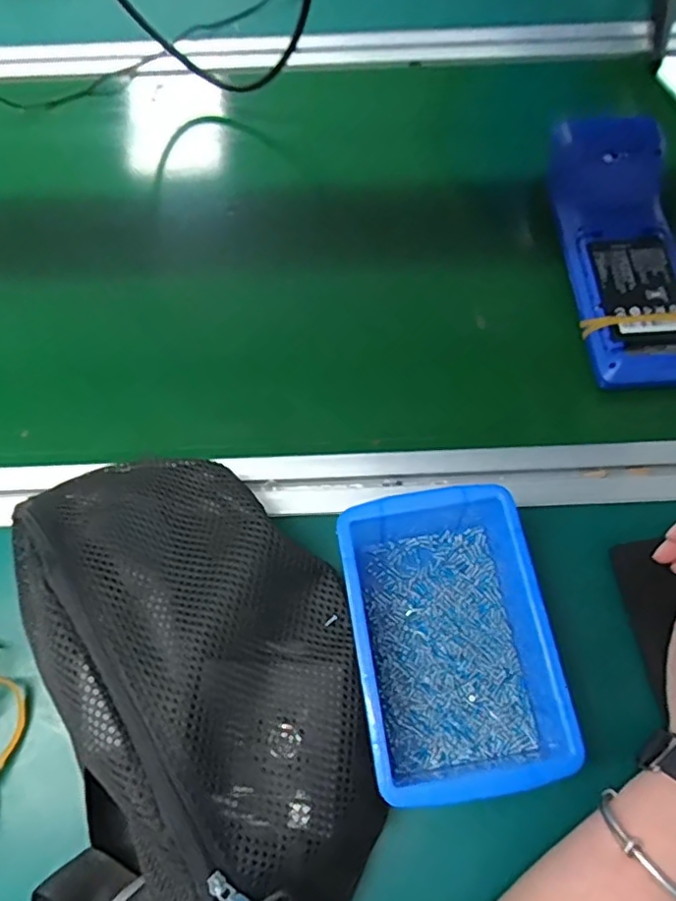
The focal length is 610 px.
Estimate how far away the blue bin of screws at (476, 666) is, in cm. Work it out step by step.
Endpoints: (439, 488), (488, 798)
Real size: about 17.1 cm
Size in pixels = sqrt((488 - 439)^2 + (798 - 488)^2) = 314 px
Depth = focal length * real size / size in pixels = 610 * 17.1 / 314 = 33.2 cm
